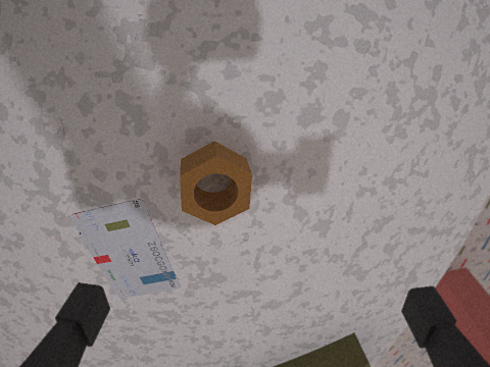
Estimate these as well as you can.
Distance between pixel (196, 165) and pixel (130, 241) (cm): 8.2
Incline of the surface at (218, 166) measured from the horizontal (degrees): 0
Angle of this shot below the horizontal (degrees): 58
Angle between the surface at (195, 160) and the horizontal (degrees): 90
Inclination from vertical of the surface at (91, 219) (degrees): 90
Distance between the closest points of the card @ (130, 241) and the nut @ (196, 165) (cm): 2.5
